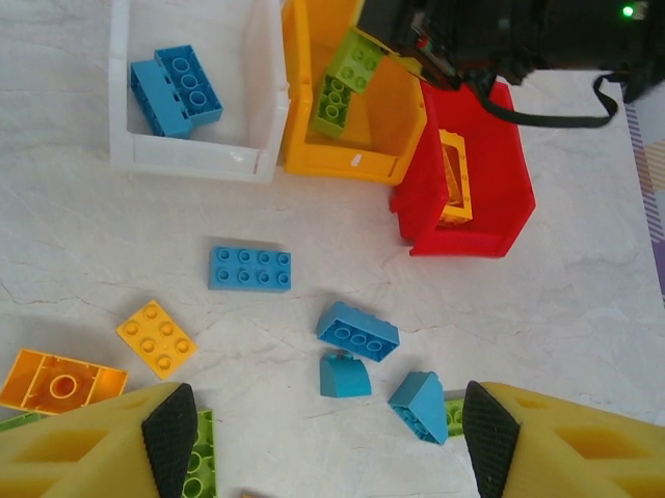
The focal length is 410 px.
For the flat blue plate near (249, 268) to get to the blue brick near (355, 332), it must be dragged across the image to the right.
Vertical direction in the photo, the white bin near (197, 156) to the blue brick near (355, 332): down.
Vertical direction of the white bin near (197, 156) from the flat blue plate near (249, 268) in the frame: up
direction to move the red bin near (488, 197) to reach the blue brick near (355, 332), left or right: left
